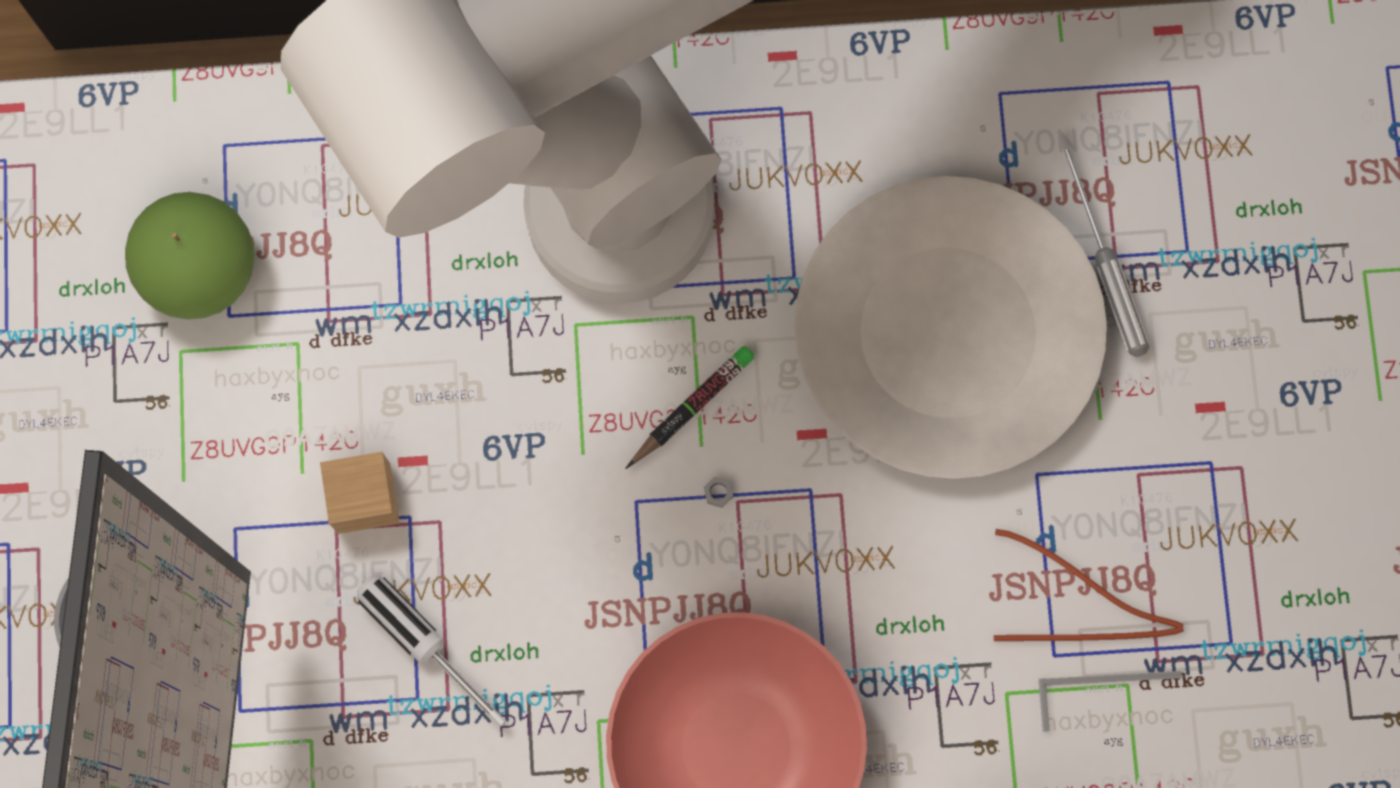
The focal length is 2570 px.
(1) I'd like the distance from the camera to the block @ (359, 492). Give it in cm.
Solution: Depth: 153 cm.
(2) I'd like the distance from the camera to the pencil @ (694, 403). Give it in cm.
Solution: Depth: 157 cm.
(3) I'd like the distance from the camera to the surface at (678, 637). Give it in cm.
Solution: Depth: 151 cm.
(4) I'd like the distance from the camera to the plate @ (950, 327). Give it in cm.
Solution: Depth: 159 cm.
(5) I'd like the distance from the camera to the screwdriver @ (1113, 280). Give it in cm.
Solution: Depth: 158 cm.
